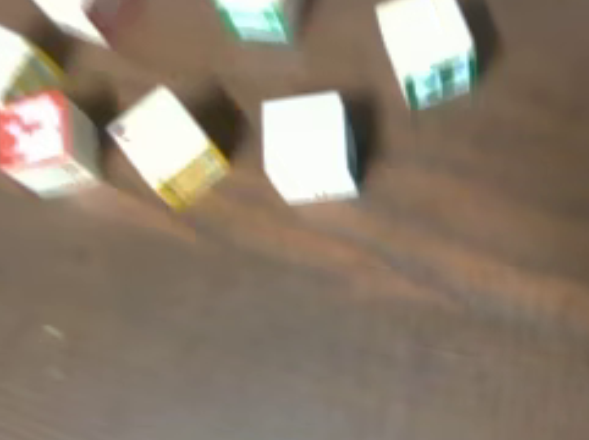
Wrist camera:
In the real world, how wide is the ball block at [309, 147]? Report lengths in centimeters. 3 centimeters
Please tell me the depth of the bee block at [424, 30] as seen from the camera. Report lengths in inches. 12 inches
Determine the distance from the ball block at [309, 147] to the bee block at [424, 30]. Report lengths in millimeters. 62 millimeters
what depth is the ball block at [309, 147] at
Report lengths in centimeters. 29 centimeters
